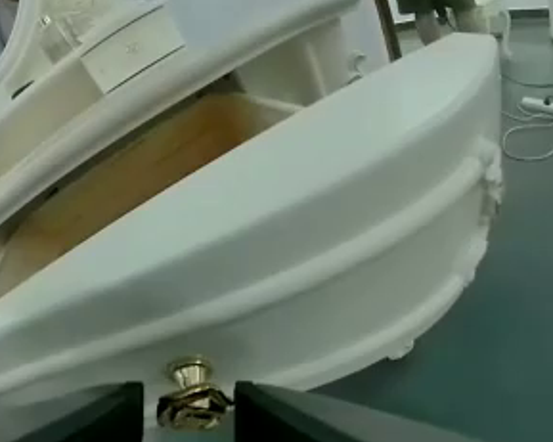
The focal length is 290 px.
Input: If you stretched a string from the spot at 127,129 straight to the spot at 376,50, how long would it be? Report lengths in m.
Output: 0.671 m.
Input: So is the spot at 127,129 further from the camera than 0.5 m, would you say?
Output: No.
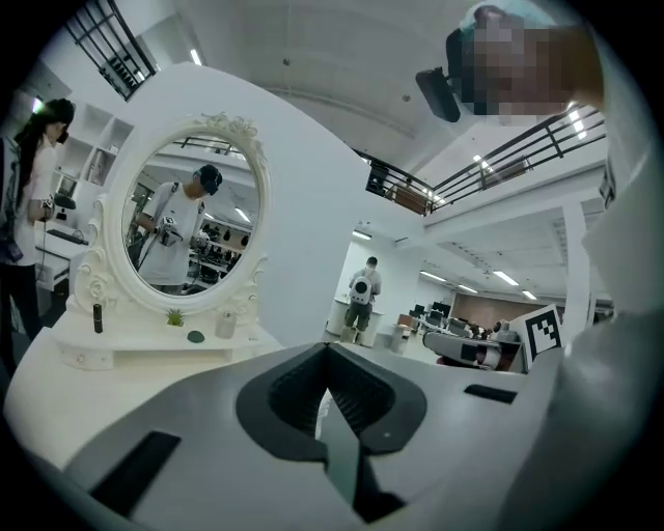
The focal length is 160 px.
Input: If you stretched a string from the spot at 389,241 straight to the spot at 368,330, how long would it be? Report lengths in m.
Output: 2.160 m.
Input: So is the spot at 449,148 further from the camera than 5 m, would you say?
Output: No.
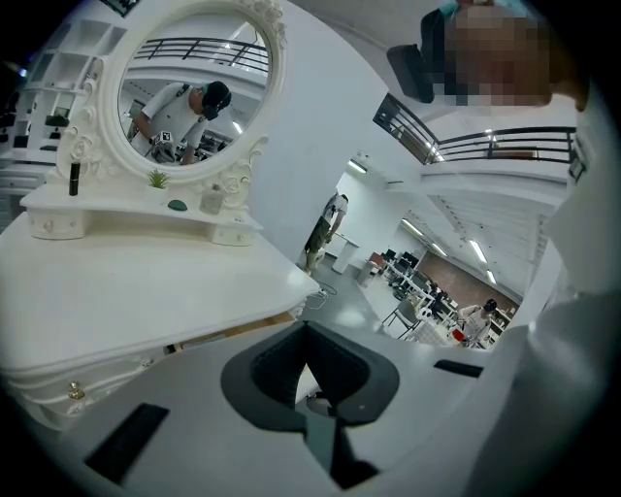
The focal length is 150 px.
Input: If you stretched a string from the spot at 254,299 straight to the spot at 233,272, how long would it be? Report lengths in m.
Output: 0.107 m.
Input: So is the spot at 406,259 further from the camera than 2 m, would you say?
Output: Yes.
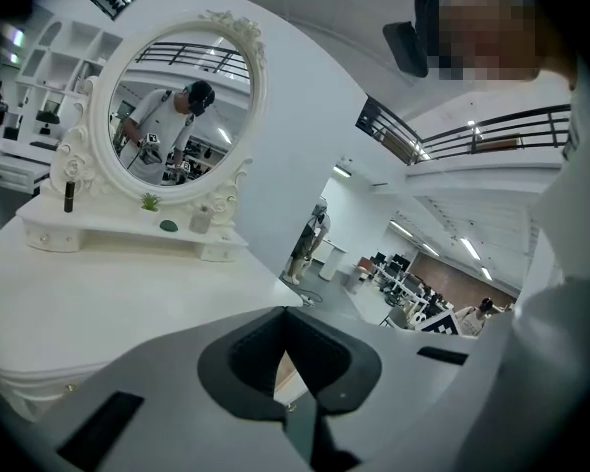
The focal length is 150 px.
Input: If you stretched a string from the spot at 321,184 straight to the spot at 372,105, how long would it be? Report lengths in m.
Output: 2.805 m.
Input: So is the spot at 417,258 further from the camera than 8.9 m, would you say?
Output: No.
